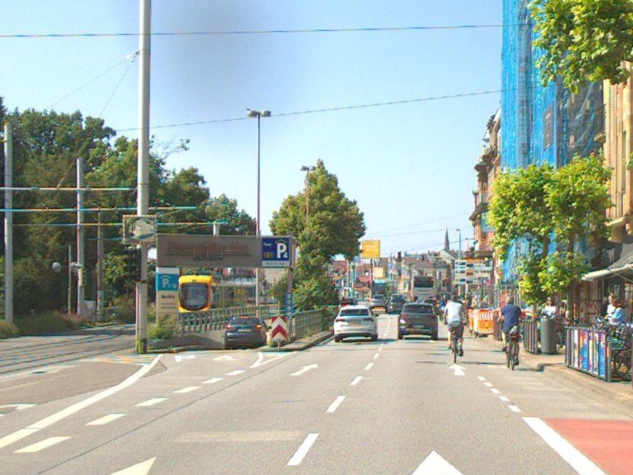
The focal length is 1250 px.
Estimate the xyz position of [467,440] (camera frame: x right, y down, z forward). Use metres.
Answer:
(1.80, 2.32, 14.74)

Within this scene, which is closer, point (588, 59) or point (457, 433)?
point (457, 433)

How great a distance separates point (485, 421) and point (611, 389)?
6.41m

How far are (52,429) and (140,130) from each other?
25918 millimetres

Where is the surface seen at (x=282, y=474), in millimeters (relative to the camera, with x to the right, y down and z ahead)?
(-329, 2153, 11884)

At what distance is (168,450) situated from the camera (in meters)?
14.4

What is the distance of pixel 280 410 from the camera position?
1928 cm

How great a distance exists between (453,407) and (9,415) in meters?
6.88

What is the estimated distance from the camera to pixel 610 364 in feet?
78.4

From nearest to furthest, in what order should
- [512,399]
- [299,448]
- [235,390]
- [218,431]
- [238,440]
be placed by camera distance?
[299,448]
[238,440]
[218,431]
[512,399]
[235,390]

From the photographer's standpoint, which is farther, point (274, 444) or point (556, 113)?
point (556, 113)

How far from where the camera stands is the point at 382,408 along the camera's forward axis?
19.0 meters

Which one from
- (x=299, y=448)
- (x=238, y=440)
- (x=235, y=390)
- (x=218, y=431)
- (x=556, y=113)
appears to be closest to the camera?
(x=299, y=448)

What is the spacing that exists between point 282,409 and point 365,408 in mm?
1293

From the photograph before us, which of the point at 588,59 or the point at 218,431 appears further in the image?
the point at 588,59

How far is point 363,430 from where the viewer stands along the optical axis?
1592 centimetres

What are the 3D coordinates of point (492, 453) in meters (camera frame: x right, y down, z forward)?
(1.92, 2.26, 13.51)

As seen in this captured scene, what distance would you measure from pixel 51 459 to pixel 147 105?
2968cm

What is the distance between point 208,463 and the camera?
12994mm

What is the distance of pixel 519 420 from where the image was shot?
58.0 ft

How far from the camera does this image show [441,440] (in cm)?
1465

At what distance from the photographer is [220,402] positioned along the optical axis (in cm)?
2144

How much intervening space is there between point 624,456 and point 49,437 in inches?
296
